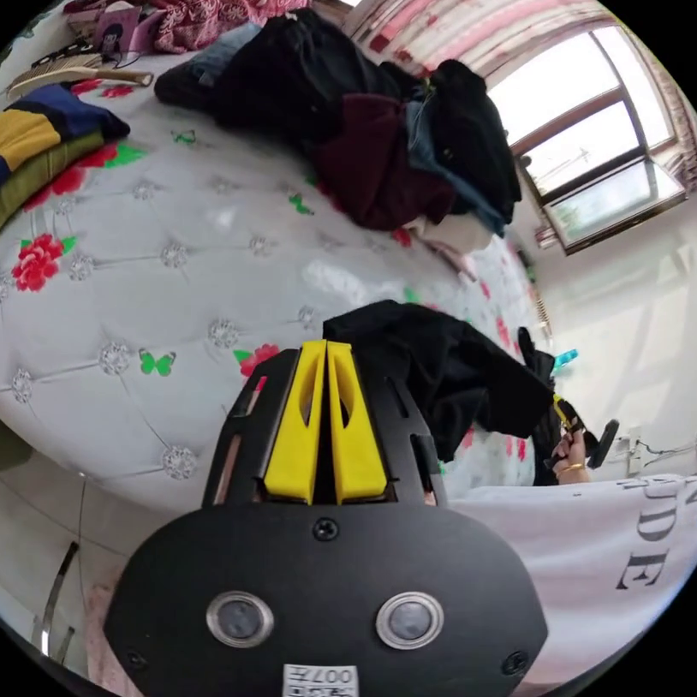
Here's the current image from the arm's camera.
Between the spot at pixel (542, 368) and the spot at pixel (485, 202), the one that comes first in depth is the spot at pixel (485, 202).
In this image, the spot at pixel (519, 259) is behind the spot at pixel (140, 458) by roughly 77 inches.
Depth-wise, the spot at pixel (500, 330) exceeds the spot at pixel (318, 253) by 21 inches.
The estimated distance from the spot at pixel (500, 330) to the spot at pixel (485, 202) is 24 inches.
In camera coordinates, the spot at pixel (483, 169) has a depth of 19 inches.
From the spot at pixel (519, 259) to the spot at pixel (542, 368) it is 64 inches.
